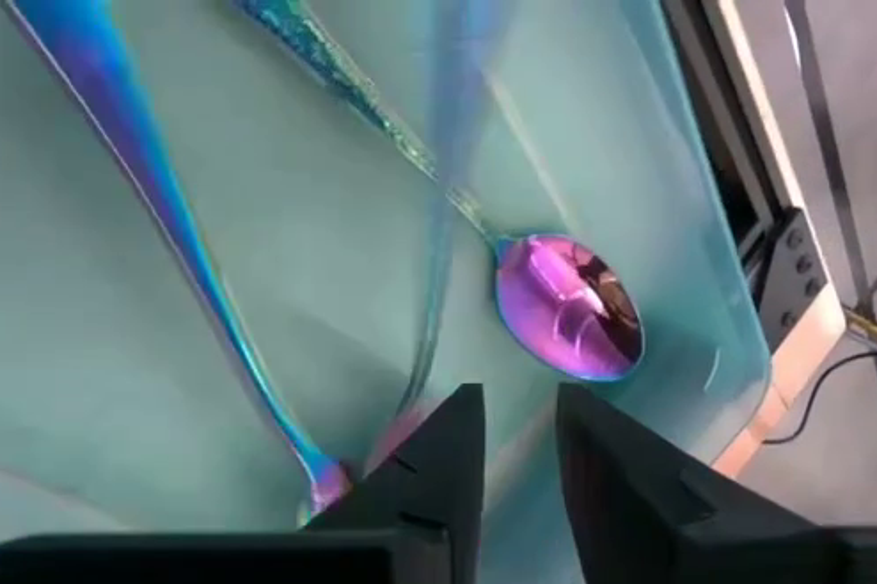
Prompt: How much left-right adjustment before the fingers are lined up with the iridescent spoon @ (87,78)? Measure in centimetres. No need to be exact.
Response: left 10

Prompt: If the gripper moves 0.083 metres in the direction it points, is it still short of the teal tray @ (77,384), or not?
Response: no

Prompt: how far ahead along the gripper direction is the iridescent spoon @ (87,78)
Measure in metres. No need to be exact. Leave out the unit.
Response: 0.04

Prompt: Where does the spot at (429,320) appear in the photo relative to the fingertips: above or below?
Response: above

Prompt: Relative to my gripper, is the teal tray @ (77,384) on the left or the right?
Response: left

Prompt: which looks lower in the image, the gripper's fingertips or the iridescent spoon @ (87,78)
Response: the gripper's fingertips

